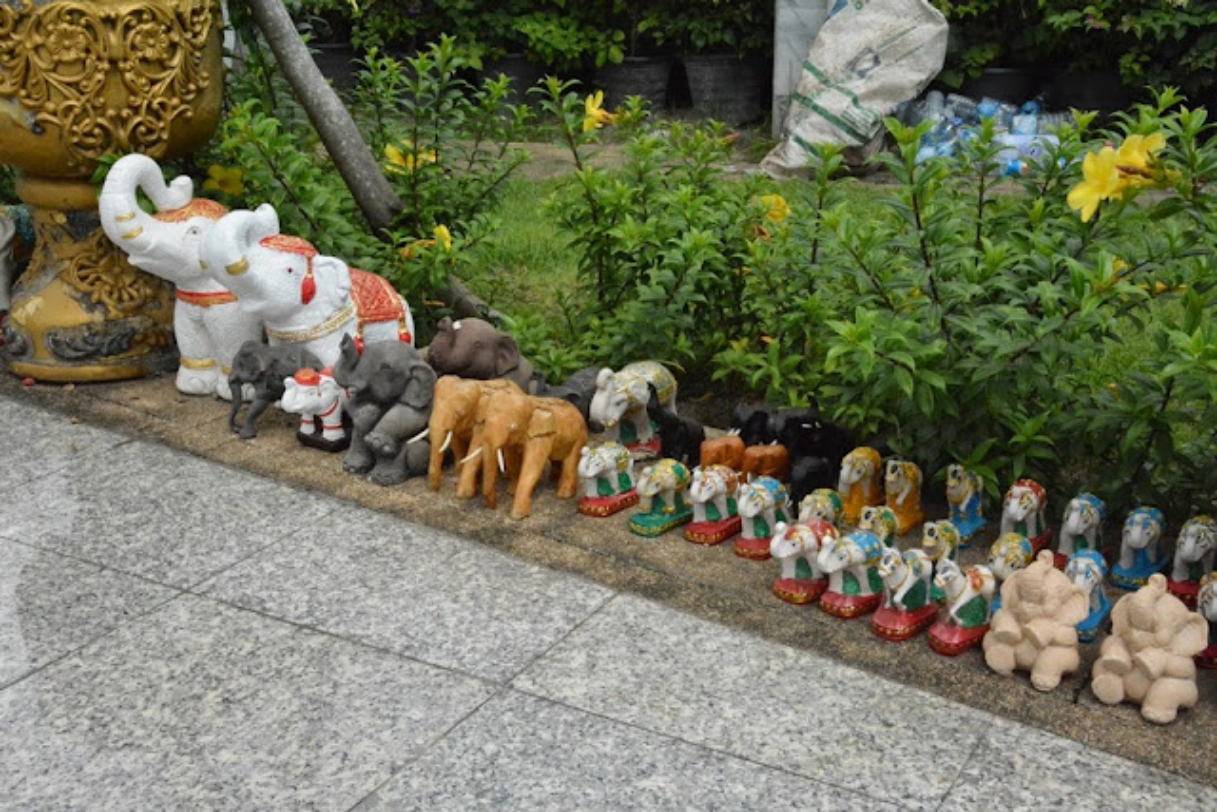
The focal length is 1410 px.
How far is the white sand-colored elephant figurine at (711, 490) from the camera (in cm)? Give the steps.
Edge pixels: (714, 465), (714, 521)
Actual size ≈ 16.2 cm
Size in pixels = 521 - 465 = 56 px
Depth = focal length * actual size / size in pixels = 1410 * 16.2 / 56 = 407.9 cm
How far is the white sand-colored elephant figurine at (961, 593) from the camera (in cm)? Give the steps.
Edge pixels: (965, 566), (965, 628)
Actual size ≈ 15.2 cm
Size in pixels = 628 - 566 = 62 px
Depth = focal length * actual size / size in pixels = 1410 * 15.2 / 62 = 345.7 cm
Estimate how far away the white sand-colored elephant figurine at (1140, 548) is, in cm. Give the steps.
Edge pixels: (1153, 507), (1130, 590)
Actual size ≈ 23.1 cm
Size in pixels = sqrt((1153 - 1130)^2 + (590 - 507)^2) = 86 px
Depth = focal length * actual size / size in pixels = 1410 * 23.1 / 86 = 378.7 cm
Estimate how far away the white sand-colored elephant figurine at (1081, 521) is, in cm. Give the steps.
Edge pixels: (1081, 492), (1071, 555)
Actual size ≈ 17.1 cm
Size in pixels = sqrt((1081 - 1071)^2 + (555 - 492)^2) = 64 px
Depth = focal length * actual size / size in pixels = 1410 * 17.1 / 64 = 376.7 cm
